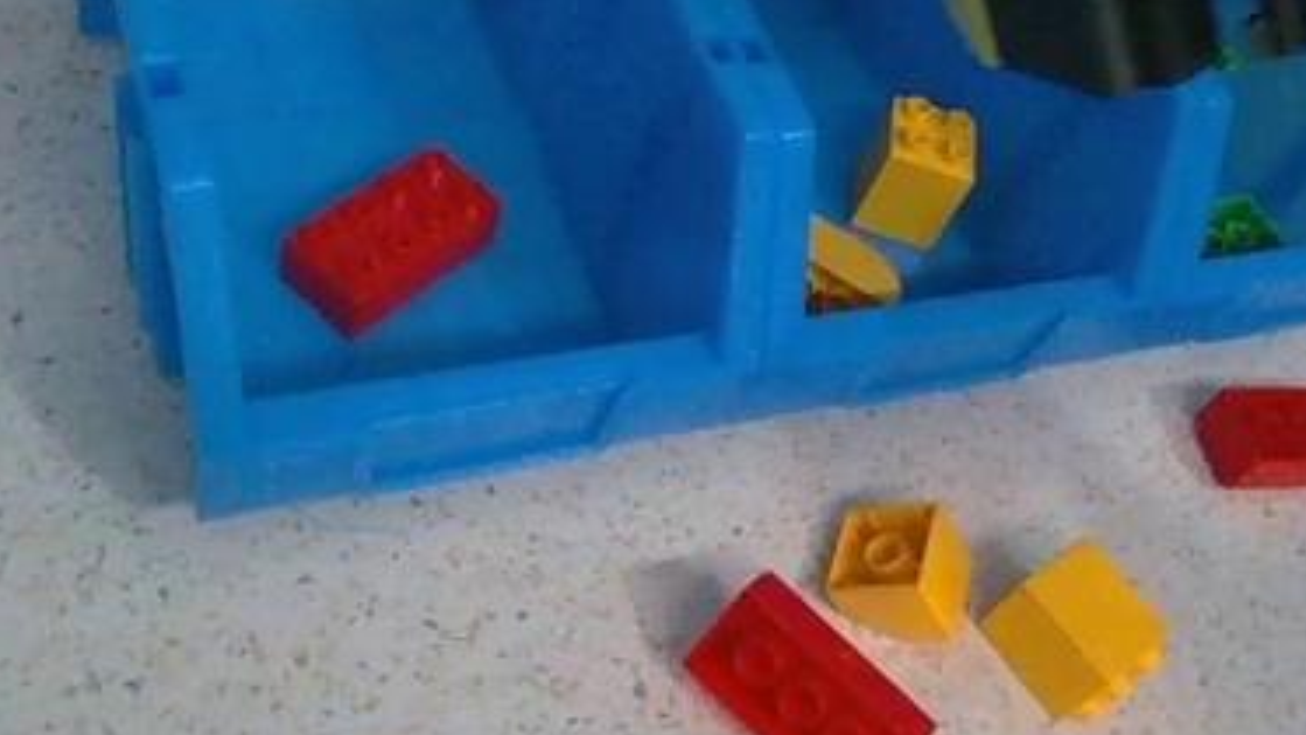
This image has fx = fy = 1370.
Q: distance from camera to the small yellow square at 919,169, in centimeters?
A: 47.3 centimeters.
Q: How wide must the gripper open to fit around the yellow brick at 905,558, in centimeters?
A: 4.2 centimeters.
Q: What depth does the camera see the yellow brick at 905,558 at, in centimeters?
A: 40.3 centimeters.
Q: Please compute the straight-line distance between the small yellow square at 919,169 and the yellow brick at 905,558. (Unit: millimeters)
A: 147 millimeters.
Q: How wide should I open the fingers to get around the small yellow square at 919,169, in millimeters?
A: 38 millimeters.
